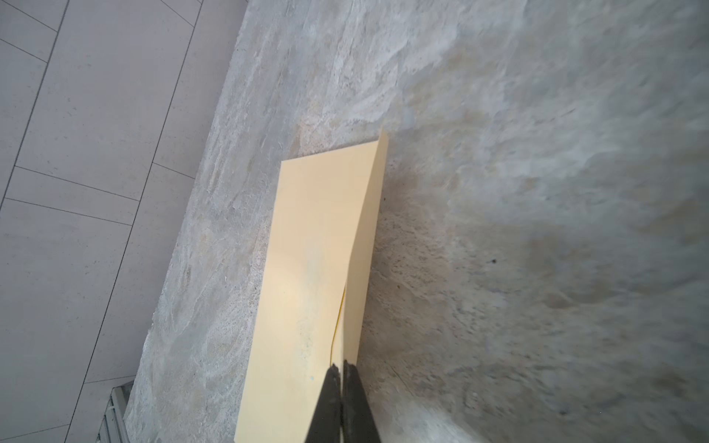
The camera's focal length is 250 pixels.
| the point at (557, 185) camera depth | 0.110 m |
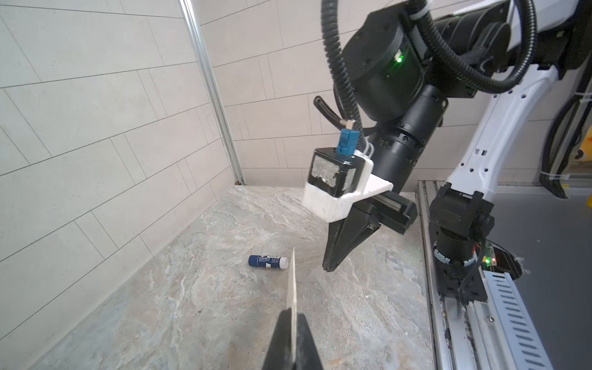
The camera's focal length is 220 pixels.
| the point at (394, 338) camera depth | 0.354 m |
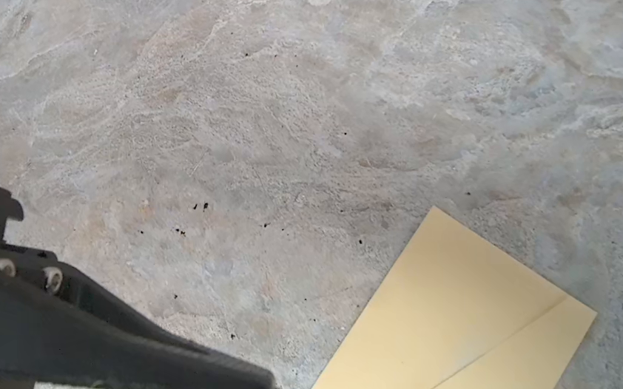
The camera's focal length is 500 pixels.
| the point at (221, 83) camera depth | 0.418 m |
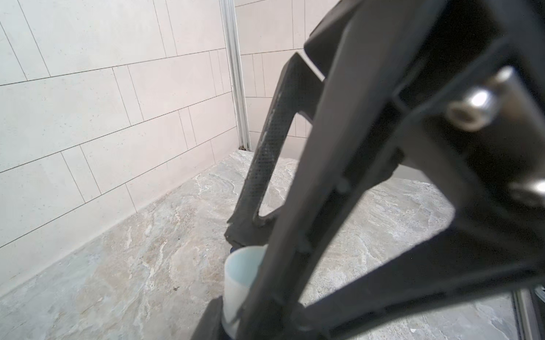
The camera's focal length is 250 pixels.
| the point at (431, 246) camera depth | 0.065 m |
